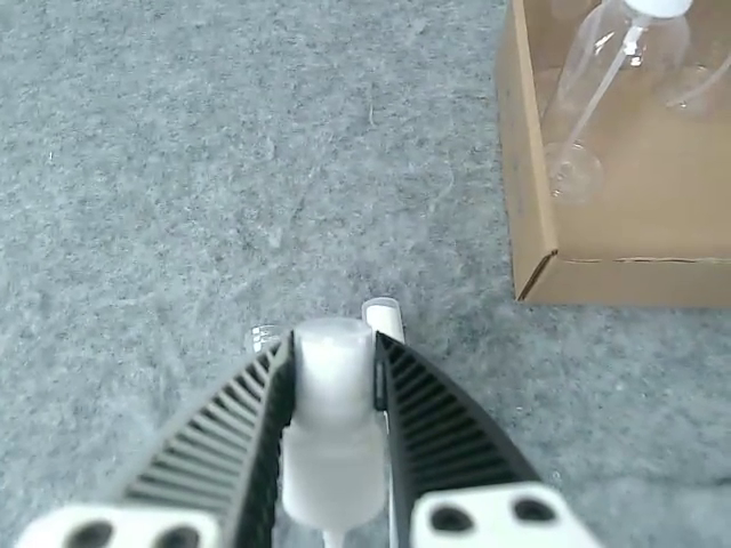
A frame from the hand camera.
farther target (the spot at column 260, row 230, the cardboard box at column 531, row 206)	the spot at column 260, row 230
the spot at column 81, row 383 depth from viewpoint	23.3 centimeters
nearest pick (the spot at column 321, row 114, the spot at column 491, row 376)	the spot at column 491, row 376
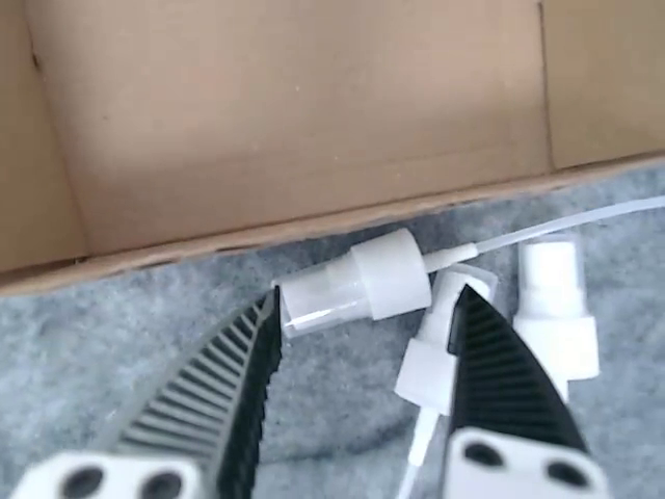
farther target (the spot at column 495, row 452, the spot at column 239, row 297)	the spot at column 239, row 297
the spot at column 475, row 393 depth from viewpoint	9.2 centimeters
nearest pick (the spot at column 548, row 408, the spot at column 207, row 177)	the spot at column 548, row 408
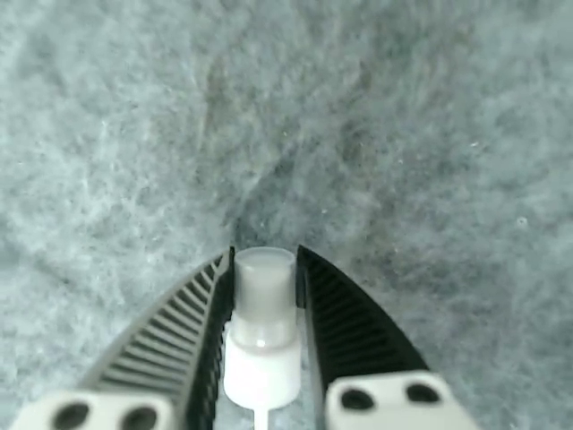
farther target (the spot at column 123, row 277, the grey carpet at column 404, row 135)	the spot at column 123, row 277
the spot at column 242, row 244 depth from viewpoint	13.9 centimeters
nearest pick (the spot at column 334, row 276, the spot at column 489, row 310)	the spot at column 334, row 276
